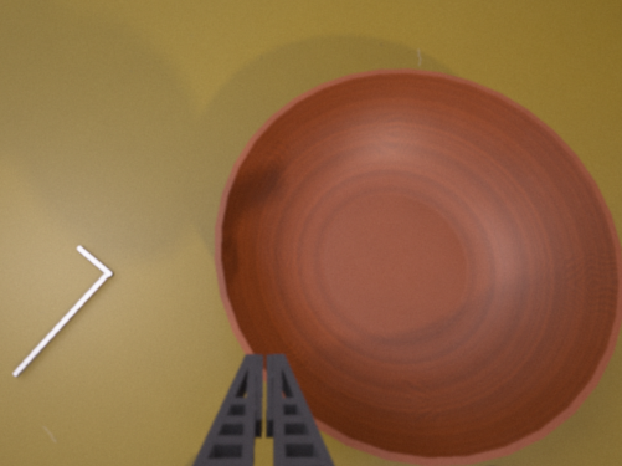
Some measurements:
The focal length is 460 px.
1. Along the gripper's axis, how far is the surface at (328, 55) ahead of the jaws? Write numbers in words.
one hundred eighty-six millimetres
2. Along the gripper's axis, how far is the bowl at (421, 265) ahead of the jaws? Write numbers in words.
ninety-one millimetres
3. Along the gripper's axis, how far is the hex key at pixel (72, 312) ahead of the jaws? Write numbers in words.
eighty-one millimetres
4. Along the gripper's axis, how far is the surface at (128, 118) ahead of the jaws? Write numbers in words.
one hundred fifty-nine millimetres
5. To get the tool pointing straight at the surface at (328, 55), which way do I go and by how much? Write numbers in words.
right forty-three millimetres / up one hundred five millimetres
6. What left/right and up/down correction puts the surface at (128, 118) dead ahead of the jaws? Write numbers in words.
left eighty-six millimetres / up sixty-seven millimetres
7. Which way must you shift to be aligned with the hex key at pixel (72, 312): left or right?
left
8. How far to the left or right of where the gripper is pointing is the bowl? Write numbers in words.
right eighty-six millimetres
